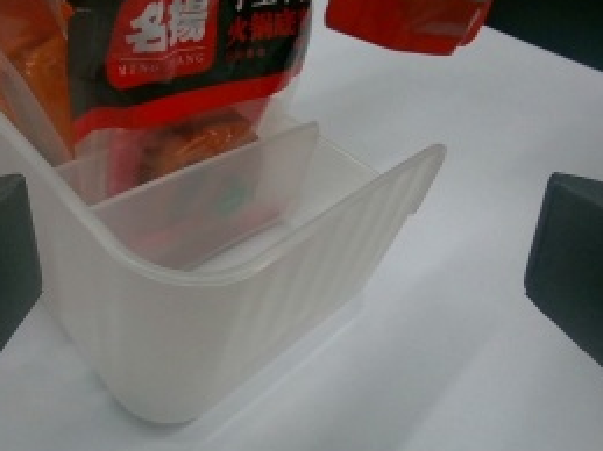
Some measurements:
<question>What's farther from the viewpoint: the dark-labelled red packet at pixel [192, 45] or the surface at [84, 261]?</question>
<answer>the dark-labelled red packet at pixel [192, 45]</answer>
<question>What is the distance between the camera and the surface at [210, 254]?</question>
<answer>23.6 centimetres</answer>
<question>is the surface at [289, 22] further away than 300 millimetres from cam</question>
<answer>no</answer>
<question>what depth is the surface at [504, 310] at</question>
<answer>26.3 centimetres</answer>
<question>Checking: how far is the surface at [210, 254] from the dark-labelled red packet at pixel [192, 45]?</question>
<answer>10.5 centimetres</answer>
